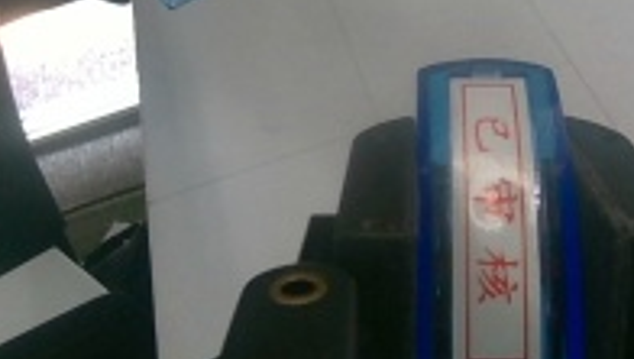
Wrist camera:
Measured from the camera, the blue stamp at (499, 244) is 85 mm away.
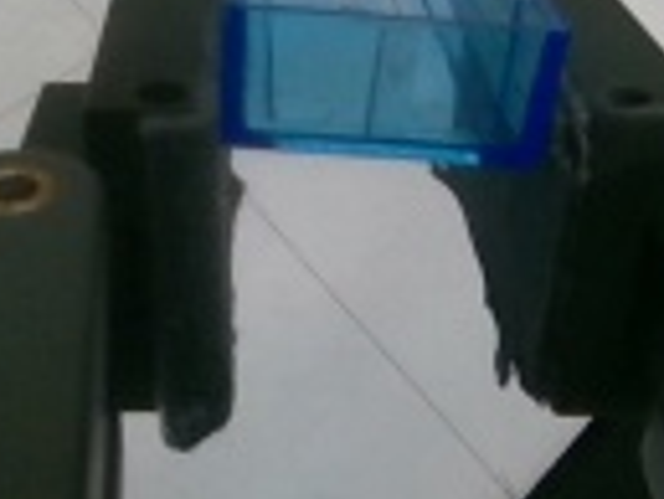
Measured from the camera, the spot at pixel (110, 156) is 84 mm away.
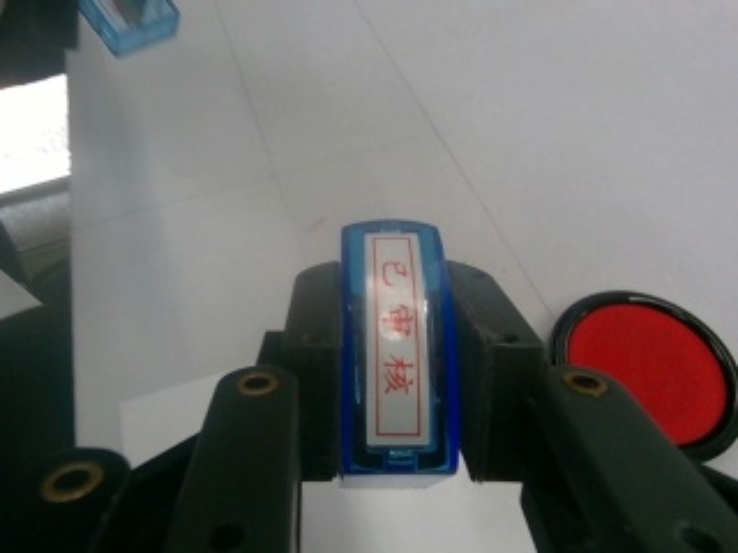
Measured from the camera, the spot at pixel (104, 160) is 272 mm away.
